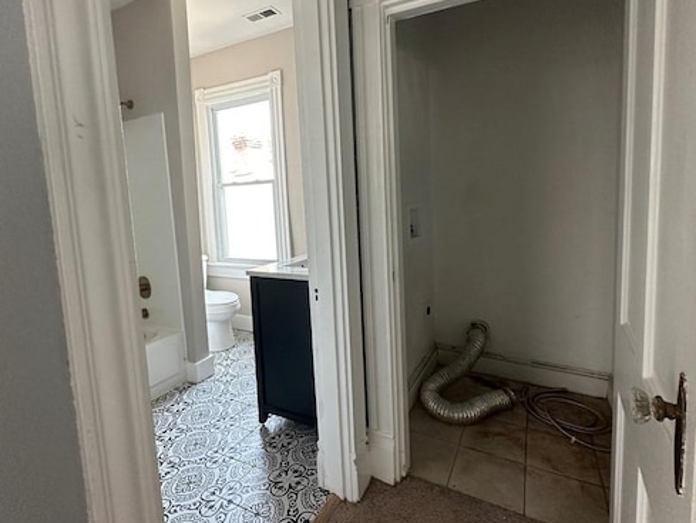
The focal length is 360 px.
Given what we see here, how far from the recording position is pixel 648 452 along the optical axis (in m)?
0.73

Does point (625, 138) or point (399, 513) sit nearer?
point (625, 138)

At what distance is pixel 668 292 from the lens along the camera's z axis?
60cm

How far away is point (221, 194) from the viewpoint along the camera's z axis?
3.63 metres

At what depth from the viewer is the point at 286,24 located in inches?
110

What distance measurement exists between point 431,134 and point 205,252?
8.47 feet

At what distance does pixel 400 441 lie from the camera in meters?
1.65

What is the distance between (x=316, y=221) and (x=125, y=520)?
966 millimetres

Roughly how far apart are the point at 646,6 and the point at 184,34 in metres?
2.54

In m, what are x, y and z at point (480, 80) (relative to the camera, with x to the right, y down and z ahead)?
(0.85, -1.17, 2.21)

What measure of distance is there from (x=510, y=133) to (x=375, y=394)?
174 cm

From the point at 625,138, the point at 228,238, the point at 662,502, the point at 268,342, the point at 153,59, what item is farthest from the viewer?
the point at 228,238

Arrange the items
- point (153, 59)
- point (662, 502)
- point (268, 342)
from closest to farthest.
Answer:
1. point (662, 502)
2. point (268, 342)
3. point (153, 59)

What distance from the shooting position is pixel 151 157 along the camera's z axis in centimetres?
244

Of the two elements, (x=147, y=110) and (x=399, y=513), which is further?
(x=147, y=110)

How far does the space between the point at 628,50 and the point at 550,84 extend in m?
1.28

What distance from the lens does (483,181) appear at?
91.1 inches

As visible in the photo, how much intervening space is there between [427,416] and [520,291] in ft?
3.21

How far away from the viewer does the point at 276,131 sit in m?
3.11

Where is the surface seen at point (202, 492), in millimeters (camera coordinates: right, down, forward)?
(-640, 1003, 1664)

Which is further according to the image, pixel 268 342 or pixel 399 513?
pixel 268 342

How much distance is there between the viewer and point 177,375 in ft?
8.44

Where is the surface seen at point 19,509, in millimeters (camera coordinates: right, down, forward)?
(-456, 339, 525)
